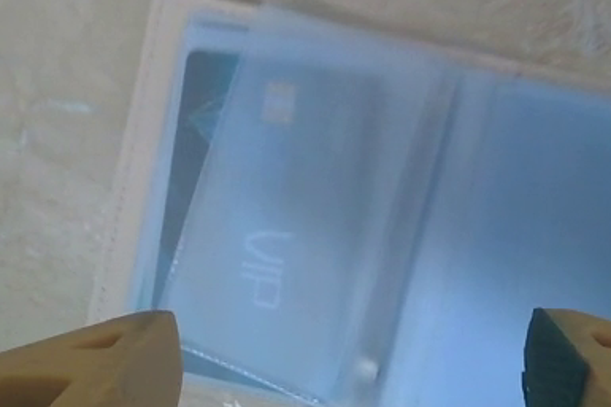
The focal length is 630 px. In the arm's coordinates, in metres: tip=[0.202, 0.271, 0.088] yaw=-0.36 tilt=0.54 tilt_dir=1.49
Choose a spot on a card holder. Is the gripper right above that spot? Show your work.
Card holder: at (546, 213)
Spot straight below the gripper: (403, 253)
Error right in the image ≈ 0.037 m
Error up in the image ≈ 0.012 m
Image right, in the arm's axes = (cos(yaw), sin(yaw)) = (cos(-0.36), sin(-0.36)) = (0.936, -0.352)
Image up, in the arm's axes = (-sin(yaw), cos(yaw)) = (0.352, 0.936)
Move = error right × image right + error up × image up = 0.037 × (0.936, -0.352) + 0.012 × (0.352, 0.936) = (0.039, -0.002) m
New position = tip + move = (0.202, 0.271) + (0.039, -0.002) = (0.241, 0.269) m
Distance to move = √(0.039² + (-0.002)²) = 0.039 m
Lined up (within 0.02 m)? 0.039 ≥ 0.02, so no
